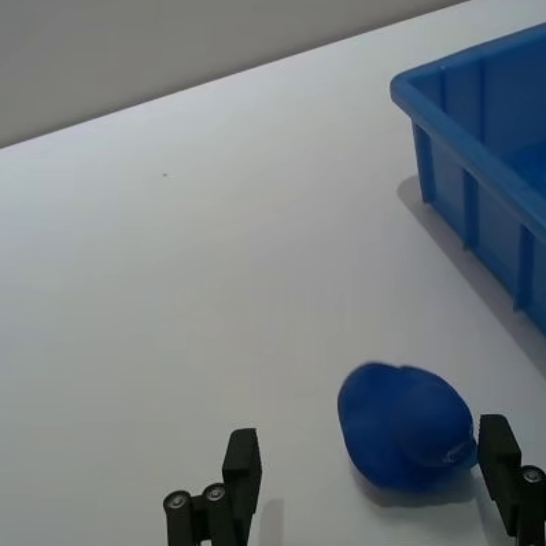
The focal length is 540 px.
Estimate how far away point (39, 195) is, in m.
0.359
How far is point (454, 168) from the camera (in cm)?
25.0
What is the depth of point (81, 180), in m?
0.366
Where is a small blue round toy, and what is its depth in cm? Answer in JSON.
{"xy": [406, 423], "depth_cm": 17.5}
